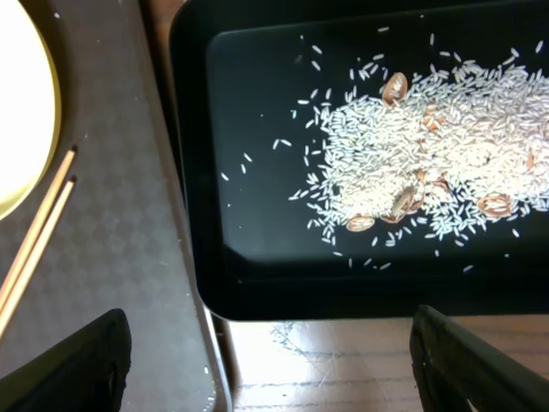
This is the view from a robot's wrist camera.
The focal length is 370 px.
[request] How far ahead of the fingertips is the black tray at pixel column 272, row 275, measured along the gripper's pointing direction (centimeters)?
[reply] 14.4
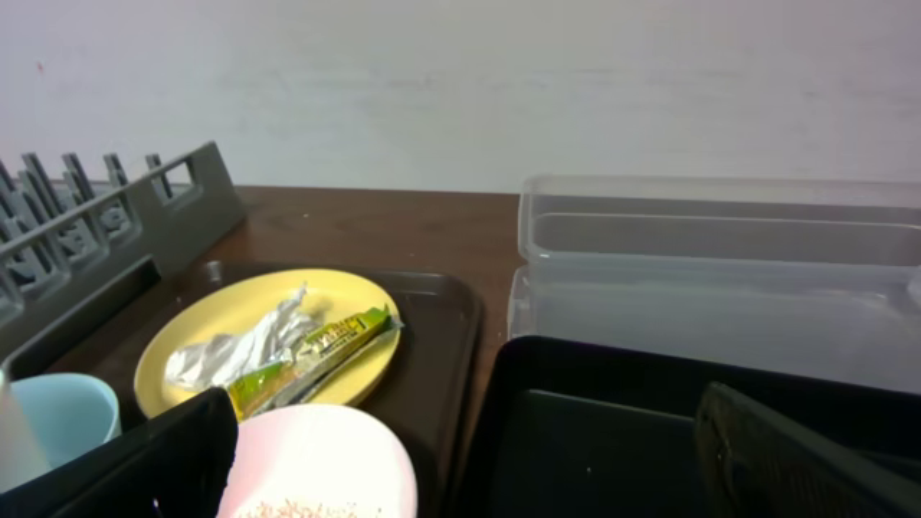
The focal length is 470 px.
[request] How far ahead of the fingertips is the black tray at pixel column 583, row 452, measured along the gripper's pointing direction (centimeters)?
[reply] 13.2
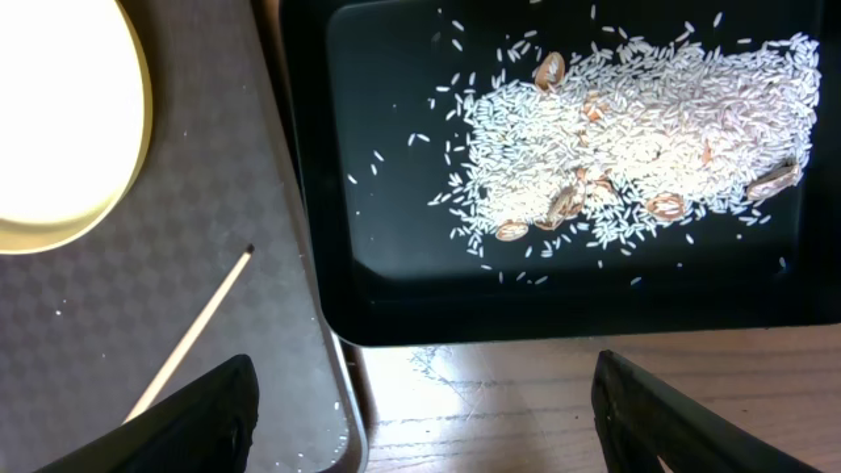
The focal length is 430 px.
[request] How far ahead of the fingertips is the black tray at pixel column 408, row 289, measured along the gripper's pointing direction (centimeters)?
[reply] 14.7
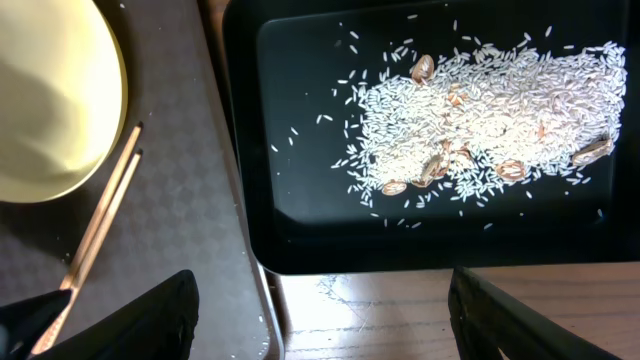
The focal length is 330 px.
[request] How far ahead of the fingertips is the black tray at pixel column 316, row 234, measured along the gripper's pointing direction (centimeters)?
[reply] 14.4
